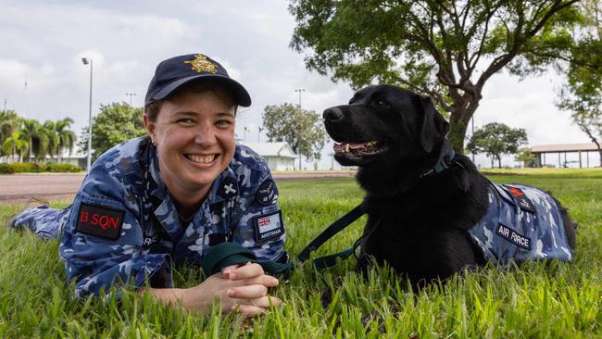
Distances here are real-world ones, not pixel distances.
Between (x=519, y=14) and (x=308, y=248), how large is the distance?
54.5 ft

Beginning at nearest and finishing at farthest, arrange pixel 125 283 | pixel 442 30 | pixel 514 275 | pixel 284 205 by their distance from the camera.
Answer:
pixel 125 283 → pixel 514 275 → pixel 284 205 → pixel 442 30

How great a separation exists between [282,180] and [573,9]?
15044mm

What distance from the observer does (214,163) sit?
215cm

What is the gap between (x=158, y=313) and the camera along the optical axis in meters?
1.63

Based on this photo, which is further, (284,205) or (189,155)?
(284,205)

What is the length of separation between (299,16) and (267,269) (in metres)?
17.9

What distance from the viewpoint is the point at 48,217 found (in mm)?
3857

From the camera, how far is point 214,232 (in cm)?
252

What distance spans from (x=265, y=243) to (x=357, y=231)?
1.63 m

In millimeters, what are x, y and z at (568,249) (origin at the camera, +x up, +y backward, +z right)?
(-510, -2760, 1702)

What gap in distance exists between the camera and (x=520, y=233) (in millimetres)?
2555

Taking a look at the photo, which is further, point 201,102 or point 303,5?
point 303,5

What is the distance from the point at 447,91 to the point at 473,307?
70.6 ft

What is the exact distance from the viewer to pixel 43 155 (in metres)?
61.6

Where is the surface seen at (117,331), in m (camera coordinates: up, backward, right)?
(-0.57, -1.52, -0.64)

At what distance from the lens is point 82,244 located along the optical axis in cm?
192

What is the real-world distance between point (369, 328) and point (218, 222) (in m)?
1.24

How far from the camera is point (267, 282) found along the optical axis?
68.1 inches

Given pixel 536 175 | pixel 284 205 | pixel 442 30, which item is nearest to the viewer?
pixel 284 205

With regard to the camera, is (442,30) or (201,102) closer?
(201,102)

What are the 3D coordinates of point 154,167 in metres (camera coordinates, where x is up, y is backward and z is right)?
(0.01, -2.29, -0.78)

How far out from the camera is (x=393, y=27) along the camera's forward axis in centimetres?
1534
